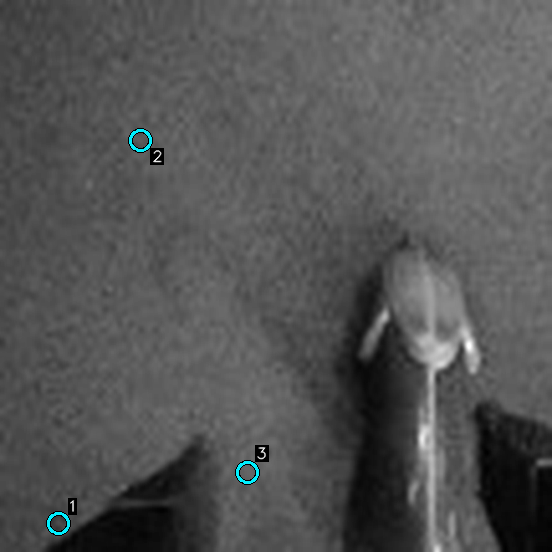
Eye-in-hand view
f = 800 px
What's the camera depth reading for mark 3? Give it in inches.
8.9
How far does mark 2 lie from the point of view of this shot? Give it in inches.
9.1
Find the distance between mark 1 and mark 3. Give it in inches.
2.3
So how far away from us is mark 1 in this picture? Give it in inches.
9.3
